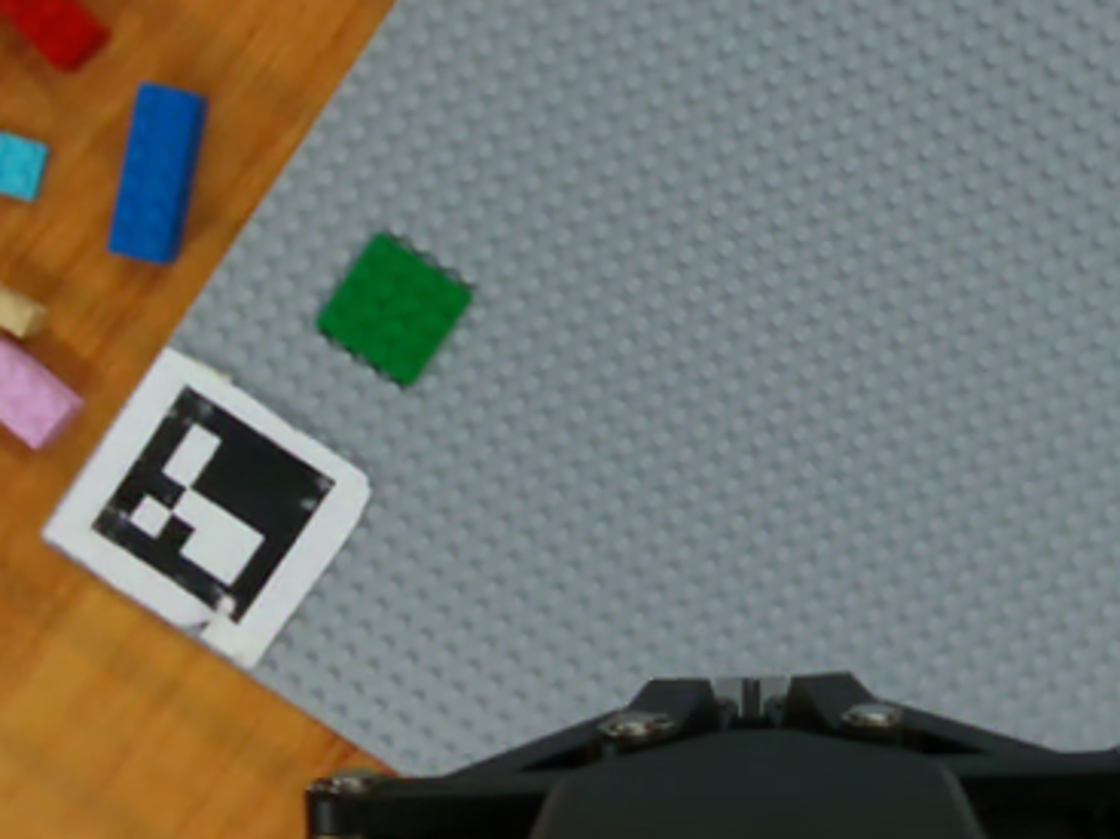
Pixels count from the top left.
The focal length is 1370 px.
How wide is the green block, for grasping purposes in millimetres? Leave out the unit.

32

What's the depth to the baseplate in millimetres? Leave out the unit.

393

